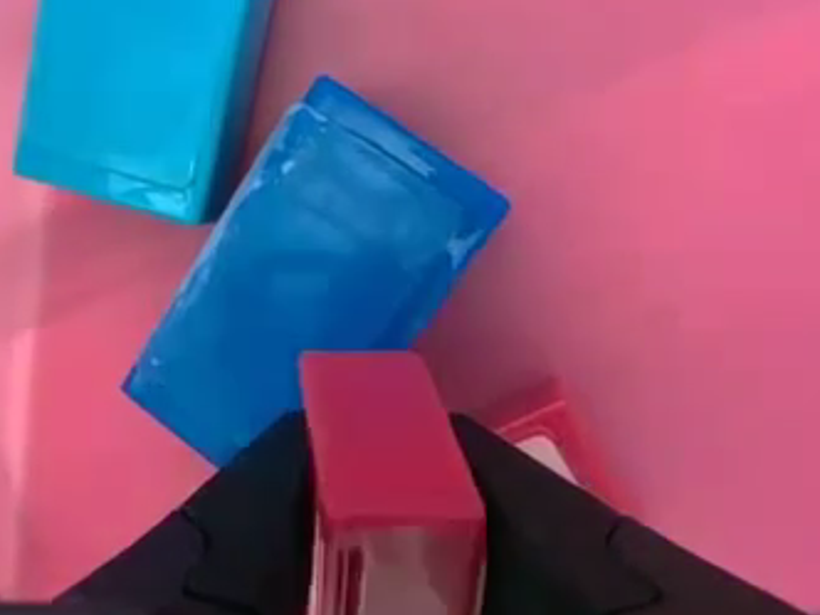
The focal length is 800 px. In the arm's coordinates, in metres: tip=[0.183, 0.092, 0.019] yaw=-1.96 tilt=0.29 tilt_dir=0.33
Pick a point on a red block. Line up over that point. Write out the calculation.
Red block: pixel (376, 472)
Going straight down, the gripper lands at: (370, 446)
Offset right in the image ≈ 0.003 m
Offset up in the image ≈ 0.005 m (measured parallel to the ground, though from here the point appears below the landing spot)
Image right, in the arm's axes = (cos(yaw), sin(yaw)) = (cos(-1.96), sin(-1.96)) = (-0.379, -0.925)
Image up, in the arm's axes = (-sin(yaw), cos(yaw)) = (0.925, -0.379)
Move = offset right × image right + offset up × image up = 0.003 × (-0.379, -0.925) + 0.005 × (0.925, -0.379) = (0.003, -0.005) m
New position = tip + move = (0.183, 0.092) + (0.003, -0.005) = (0.186, 0.087) m
Distance to move = √(0.003² + (-0.005)²) = 0.006 m
Lined up to begin with (within 0.02 m)? 0.006 < 0.02, so yes
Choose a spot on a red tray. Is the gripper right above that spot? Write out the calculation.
Red tray: pixel (734, 225)
Going straight down, the gripper lands at: (370, 446)
Offset right in the image ≈ 0.055 m
Offset up in the image ≈ 0.029 m
Image right, in the arm's axes = (cos(yaw), sin(yaw)) = (cos(-1.96), sin(-1.96)) = (-0.379, -0.925)
Image up, in the arm's axes = (-sin(yaw), cos(yaw)) = (0.925, -0.379)
Move = offset right × image right + offset up × image up = 0.055 × (-0.379, -0.925) + 0.029 × (0.925, -0.379) = (0.006, -0.062) m
New position = tip + move = (0.183, 0.092) + (0.006, -0.062) = (0.189, 0.030) m
Distance to move = √(0.006² + (-0.062)²) = 0.062 m
Lined up (within 0.02 m)? 0.062 ≥ 0.02, so no
